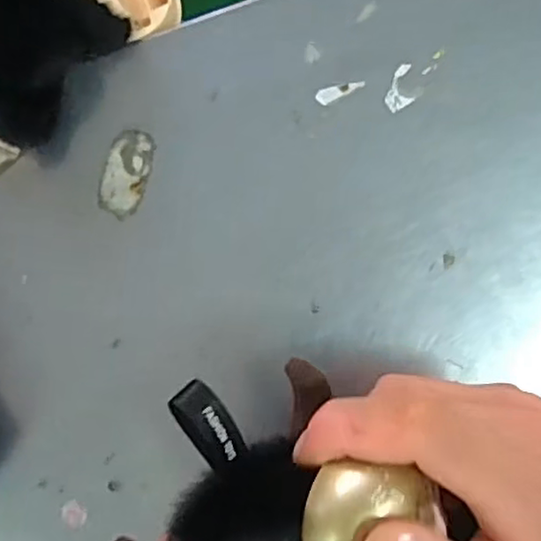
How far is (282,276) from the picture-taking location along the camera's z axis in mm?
306

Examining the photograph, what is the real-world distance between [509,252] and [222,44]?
0.17 meters

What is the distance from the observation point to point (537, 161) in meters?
0.30

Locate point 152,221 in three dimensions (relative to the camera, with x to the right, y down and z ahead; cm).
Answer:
(-5.7, -2.3, 31.3)

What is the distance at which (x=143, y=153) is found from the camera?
0.32m

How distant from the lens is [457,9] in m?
0.32

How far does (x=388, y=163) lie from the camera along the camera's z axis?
0.31m

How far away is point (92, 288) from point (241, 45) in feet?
0.46

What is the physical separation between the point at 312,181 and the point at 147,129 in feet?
0.28

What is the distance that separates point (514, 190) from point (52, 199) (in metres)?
0.22

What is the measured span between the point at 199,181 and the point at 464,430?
0.607ft

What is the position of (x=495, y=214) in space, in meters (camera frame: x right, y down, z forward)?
(0.107, -0.026, 0.304)

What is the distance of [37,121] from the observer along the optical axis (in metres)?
0.31

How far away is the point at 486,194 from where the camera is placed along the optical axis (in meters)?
0.30

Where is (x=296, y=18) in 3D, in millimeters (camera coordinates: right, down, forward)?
(13, -122, 321)

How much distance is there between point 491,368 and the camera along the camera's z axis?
0.964 feet

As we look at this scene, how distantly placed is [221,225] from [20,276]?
0.10 meters

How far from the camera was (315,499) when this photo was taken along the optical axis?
18.2cm
